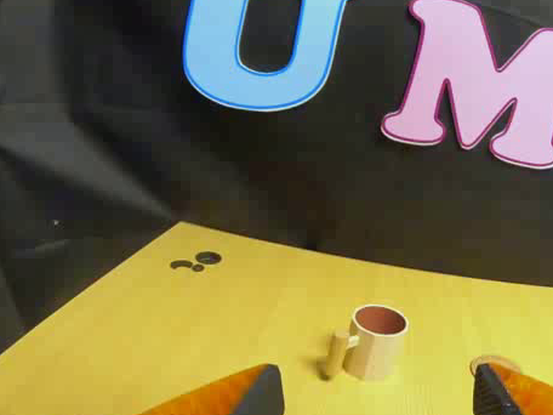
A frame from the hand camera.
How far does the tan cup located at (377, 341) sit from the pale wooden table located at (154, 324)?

33 centimetres

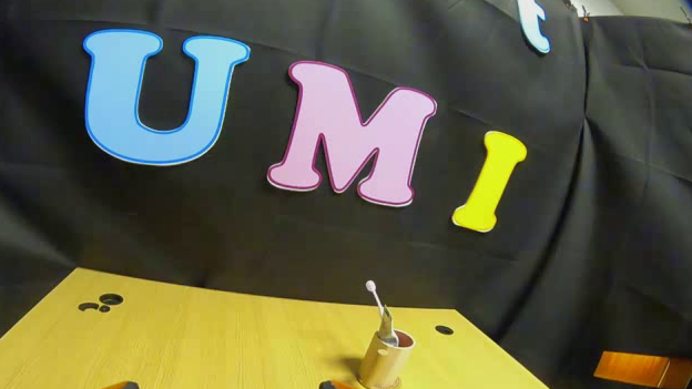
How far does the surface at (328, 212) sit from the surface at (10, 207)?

74 centimetres

